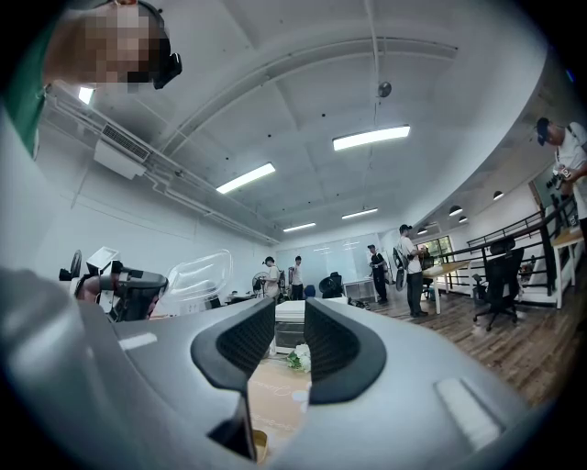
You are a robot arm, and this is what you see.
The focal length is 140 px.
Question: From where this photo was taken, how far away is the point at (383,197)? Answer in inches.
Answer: 208.8 inches

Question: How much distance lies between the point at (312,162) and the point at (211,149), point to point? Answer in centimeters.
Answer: 254.4 centimeters

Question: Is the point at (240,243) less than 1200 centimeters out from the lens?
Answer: yes

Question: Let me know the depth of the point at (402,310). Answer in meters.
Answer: 2.662 meters

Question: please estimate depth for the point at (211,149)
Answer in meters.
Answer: 2.653 meters

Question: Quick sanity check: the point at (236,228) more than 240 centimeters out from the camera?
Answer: yes

